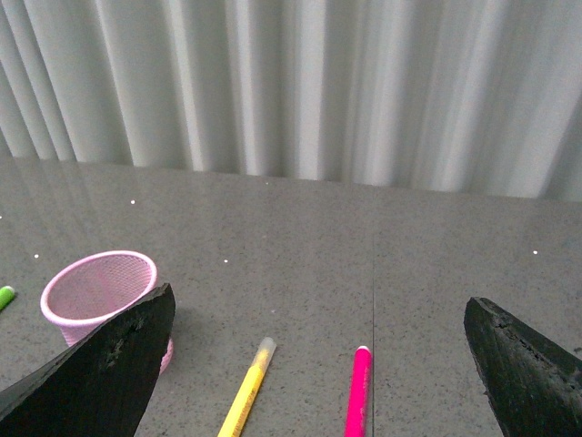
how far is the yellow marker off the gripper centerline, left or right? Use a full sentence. The left/right gap between the gripper fingers and the yellow marker measures 4.7 centimeters to the left.
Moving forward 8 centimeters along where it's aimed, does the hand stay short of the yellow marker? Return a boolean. true
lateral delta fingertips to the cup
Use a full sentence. In the left-right direction, the cup is displaced from the claw by 19.0 centimeters to the left.
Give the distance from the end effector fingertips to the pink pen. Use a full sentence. Distance from the claw tips to the pink pen is estimated at 25.0 centimeters.
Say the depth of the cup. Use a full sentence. Seen from the camera, the cup lies at a depth of 33.3 centimeters.
